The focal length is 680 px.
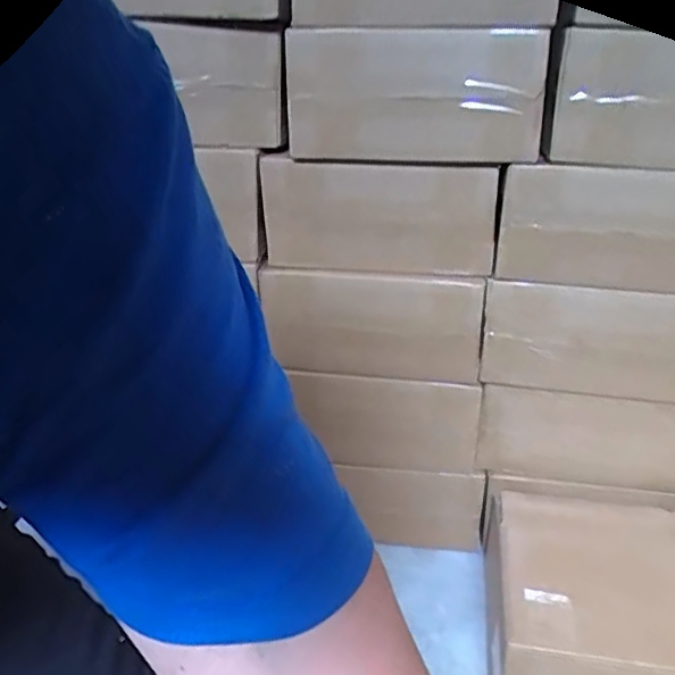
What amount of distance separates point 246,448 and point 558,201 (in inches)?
24.10

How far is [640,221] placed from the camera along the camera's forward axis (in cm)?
67.1

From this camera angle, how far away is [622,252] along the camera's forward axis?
26.66 inches

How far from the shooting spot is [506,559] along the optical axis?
0.737m

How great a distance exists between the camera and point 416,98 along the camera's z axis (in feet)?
2.209

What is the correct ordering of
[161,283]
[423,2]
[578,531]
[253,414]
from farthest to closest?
[578,531] > [423,2] > [253,414] > [161,283]

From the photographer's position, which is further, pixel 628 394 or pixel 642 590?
pixel 628 394

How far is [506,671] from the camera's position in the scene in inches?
25.44

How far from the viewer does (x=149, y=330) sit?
0.210 metres

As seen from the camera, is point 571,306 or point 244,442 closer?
point 244,442

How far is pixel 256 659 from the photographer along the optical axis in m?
0.232

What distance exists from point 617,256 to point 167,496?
0.592m

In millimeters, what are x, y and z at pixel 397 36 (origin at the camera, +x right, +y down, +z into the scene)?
(58, -291, 657)

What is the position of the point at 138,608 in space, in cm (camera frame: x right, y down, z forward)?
(-7.0, 9.5, 23.8)

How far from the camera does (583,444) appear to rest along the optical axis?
0.812 metres

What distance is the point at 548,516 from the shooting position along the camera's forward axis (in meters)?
0.785

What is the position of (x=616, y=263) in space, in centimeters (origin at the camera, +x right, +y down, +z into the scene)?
(28.6, -7.6, 69.7)

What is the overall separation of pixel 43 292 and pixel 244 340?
69 millimetres

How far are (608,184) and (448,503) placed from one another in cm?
43.2

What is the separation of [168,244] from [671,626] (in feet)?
2.128

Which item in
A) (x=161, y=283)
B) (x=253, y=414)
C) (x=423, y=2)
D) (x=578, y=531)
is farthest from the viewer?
(x=578, y=531)

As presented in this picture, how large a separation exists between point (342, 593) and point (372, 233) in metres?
0.575

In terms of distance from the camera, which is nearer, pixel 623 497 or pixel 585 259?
pixel 585 259
